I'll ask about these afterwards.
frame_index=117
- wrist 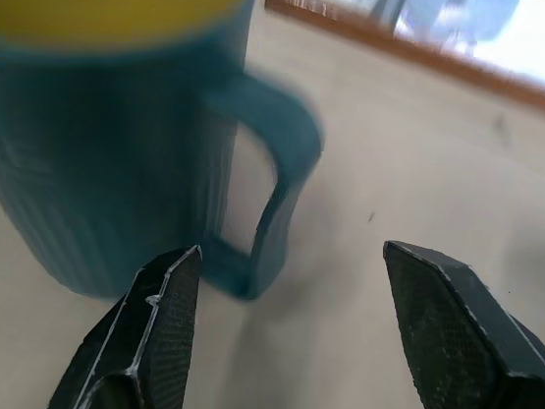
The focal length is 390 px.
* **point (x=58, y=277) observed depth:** 5 inches.
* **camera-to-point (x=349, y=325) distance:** 5 inches.
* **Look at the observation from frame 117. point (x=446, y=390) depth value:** 3 inches.
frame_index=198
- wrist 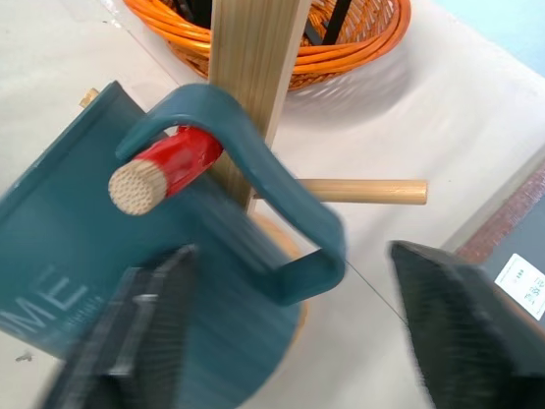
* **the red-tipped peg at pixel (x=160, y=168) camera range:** 3 inches.
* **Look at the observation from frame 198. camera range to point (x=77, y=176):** 3 inches.
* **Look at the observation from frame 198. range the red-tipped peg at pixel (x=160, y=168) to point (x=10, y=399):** 8 inches.
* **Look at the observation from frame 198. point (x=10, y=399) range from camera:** 8 inches.
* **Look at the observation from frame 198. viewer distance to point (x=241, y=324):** 5 inches.
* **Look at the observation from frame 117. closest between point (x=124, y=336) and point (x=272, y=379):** Point (x=124, y=336).
